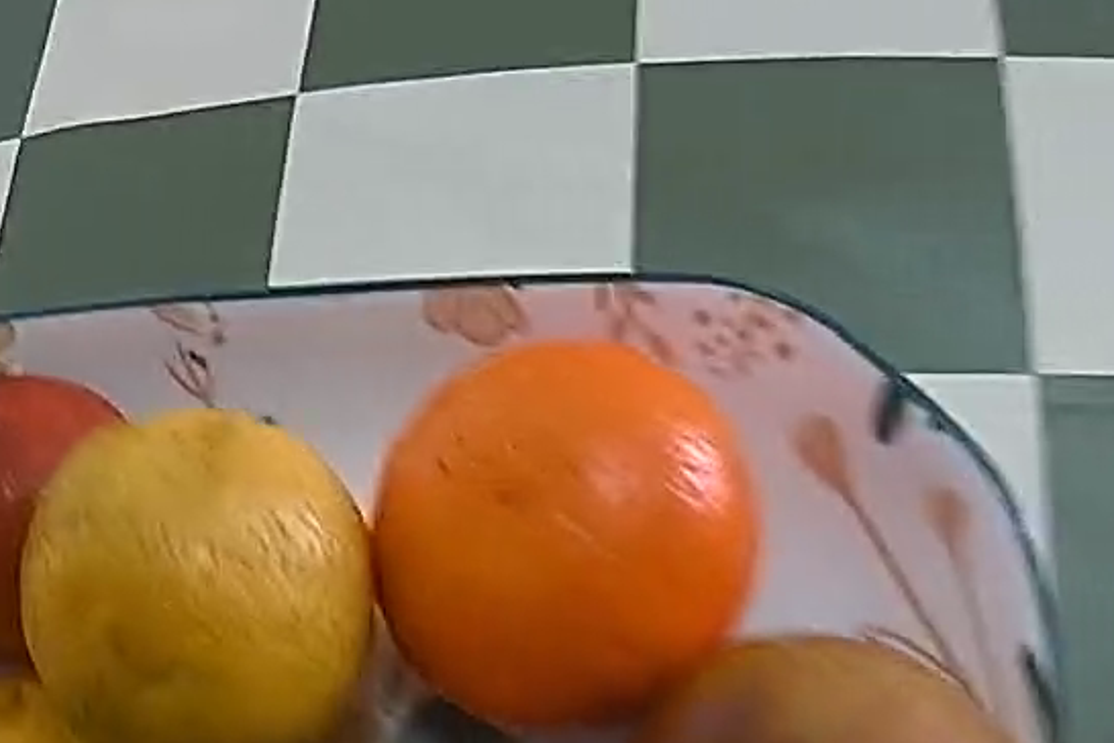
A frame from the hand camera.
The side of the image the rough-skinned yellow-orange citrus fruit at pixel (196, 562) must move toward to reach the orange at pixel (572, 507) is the right.
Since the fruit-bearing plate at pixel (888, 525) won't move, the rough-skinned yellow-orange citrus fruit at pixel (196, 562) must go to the right in the image to meet it.
